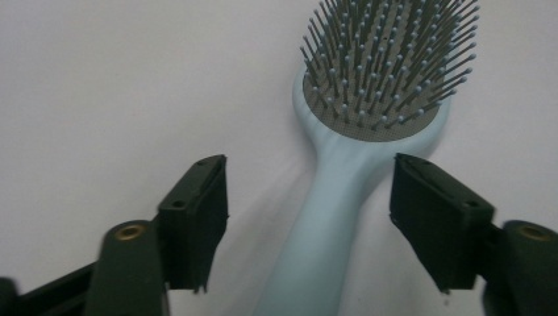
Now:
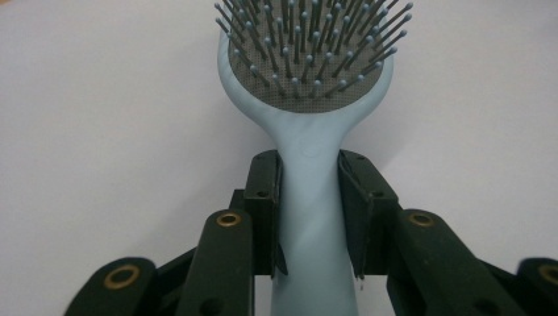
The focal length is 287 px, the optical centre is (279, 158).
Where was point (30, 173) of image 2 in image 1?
[52, 112]
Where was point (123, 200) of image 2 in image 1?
[143, 129]
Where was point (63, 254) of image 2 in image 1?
[95, 178]
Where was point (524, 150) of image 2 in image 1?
[530, 55]
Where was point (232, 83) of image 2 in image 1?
moved
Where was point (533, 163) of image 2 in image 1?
[539, 66]
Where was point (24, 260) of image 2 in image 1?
[60, 184]
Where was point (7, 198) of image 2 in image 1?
[35, 135]
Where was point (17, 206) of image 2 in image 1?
[46, 141]
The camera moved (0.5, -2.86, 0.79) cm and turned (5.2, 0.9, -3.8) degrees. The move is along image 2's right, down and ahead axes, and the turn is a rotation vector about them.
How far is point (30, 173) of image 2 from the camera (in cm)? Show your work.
In image 1: (52, 112)
Lens distortion: small
Without the rotation = (52, 112) rotated by (-5.2, -0.9, 3.8) degrees = (50, 123)
Shift in y = 123 - 173 = -50 px
Pixels from centre = 123 - 158 = -35 px
Depth = (focal length · move down - pixels from centre · move ahead) / shift = (287 · (-2.86) - (-35) · 0.79) / (-50) = (-820.82 - (-27.65)) / (-50) = -793.17 / (-50) = 15.9 cm
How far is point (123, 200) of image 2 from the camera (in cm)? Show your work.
In image 1: (143, 129)
Lens distortion: small
Without the rotation = (143, 129) rotated by (-5.2, -0.9, 3.8) degrees = (140, 146)
Shift in y = 146 - 200 = -54 px
Pixels from centre = 146 - 158 = -12 px
Depth = (focal length · move down - pixels from centre · move ahead) / shift = (287 · (-2.86) - (-12) · 0.79) / (-54) = (-820.82 - (-9.48)) / (-54) = -811.34 / (-54) = 15.0 cm
